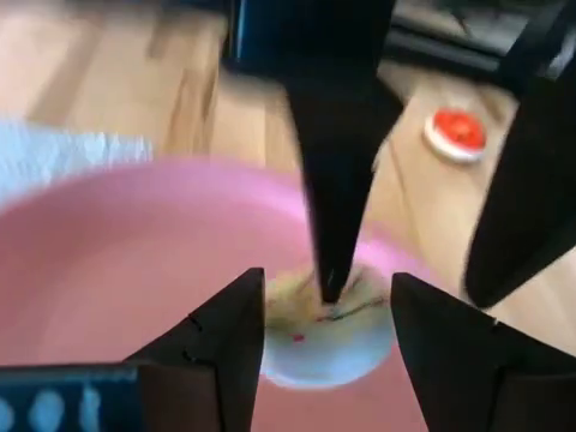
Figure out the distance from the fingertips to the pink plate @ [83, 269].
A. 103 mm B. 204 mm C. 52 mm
A.
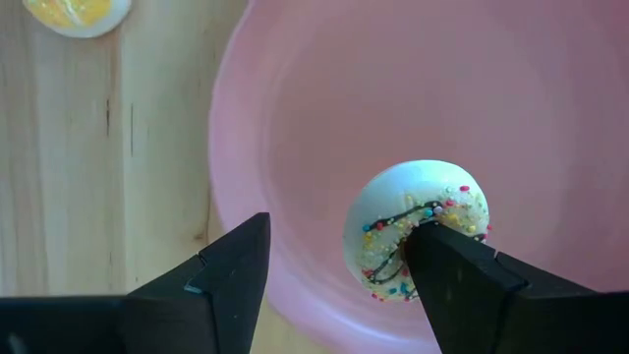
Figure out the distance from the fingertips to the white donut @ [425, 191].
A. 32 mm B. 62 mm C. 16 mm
A.
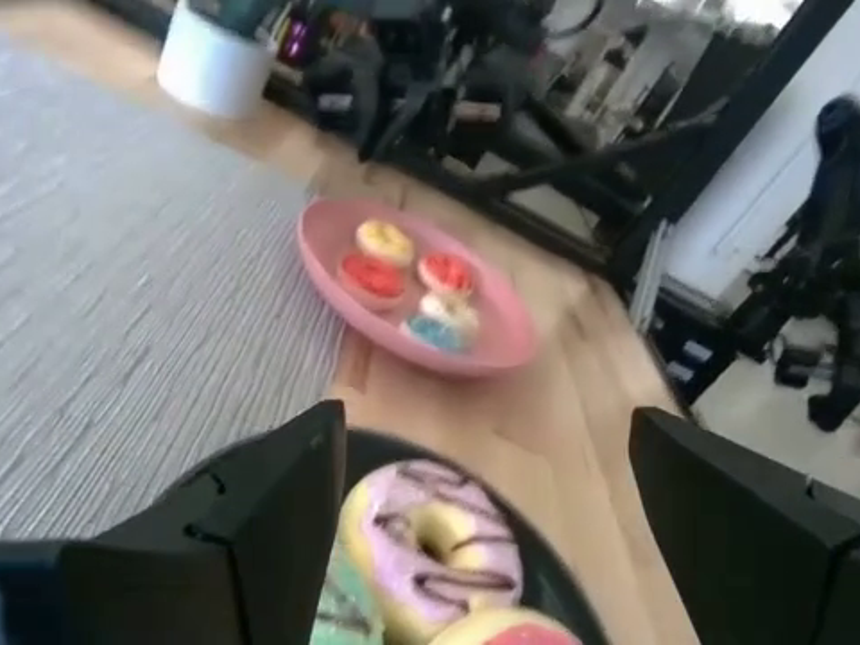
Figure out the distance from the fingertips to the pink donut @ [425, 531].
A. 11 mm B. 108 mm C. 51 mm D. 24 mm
B.
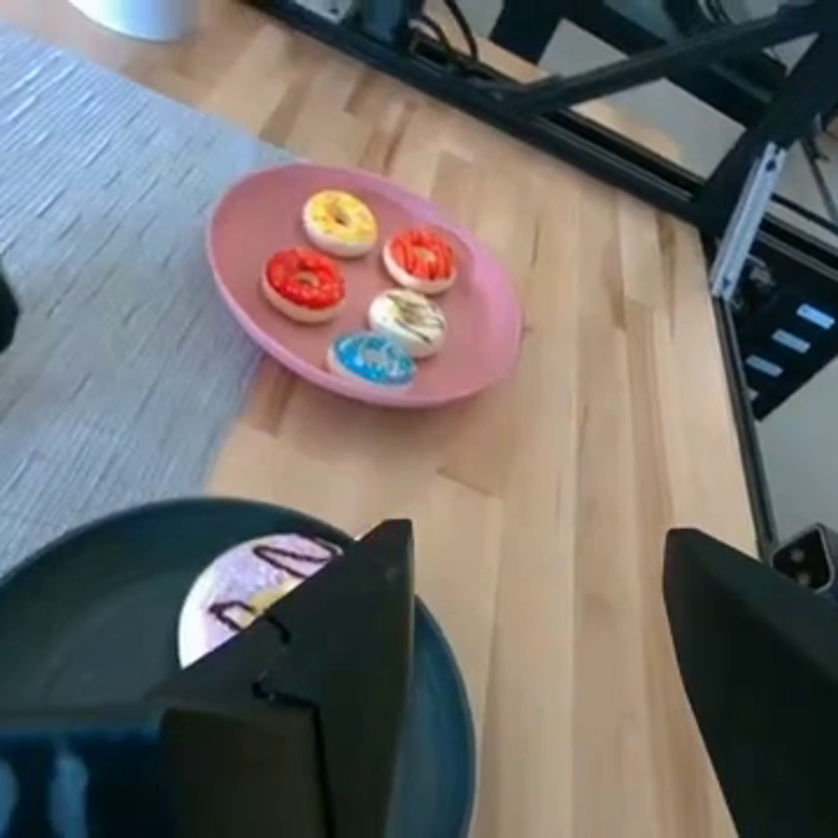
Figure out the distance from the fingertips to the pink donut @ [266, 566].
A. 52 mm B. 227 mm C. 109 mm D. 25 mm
B.
